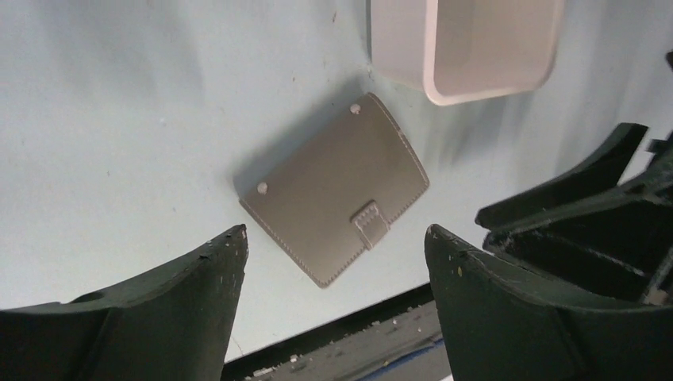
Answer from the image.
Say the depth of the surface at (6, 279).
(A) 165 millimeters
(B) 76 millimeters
(A)
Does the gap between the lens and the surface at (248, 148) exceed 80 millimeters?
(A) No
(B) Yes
(B)
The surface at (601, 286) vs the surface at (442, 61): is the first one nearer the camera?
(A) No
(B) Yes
(B)
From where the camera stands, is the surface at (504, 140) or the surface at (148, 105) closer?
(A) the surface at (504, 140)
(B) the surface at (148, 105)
(B)
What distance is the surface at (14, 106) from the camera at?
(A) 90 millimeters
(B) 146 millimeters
(B)
